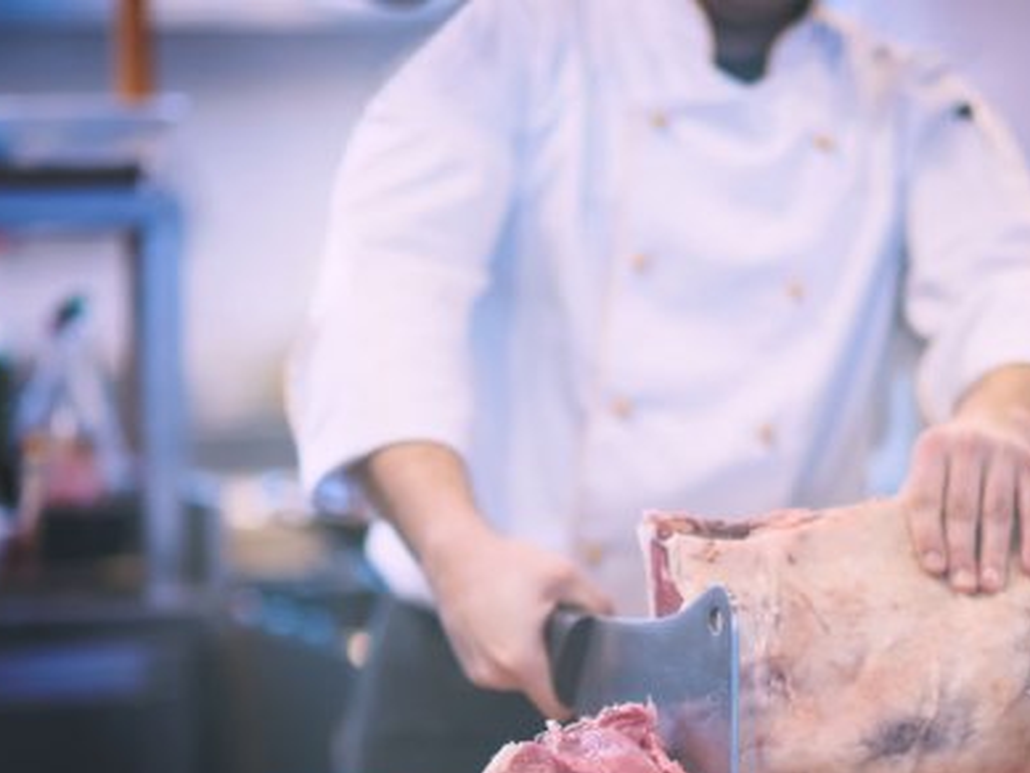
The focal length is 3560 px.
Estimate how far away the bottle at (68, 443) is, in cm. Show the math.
Edge pixels: (76, 295), (76, 559)
True size ≈ 29.2 cm
Apparent size = 559 - 295 = 264 px
Distance from the camera = focal length * true size / apparent size = 3560 * 29.2 / 264 = 393.8 cm
